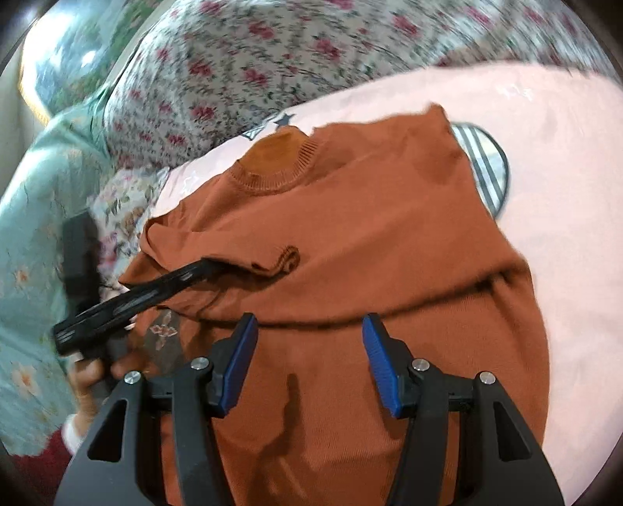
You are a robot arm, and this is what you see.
the sweater seen at <370, 233> z-depth (inches): 7.5
the floral quilt seen at <233, 77> z-depth (inches): 13.3
the curled cuff seen at <287, 259> z-depth (inches): 8.2
the spot at pixel <317, 258> z-depth (inches): 8.3
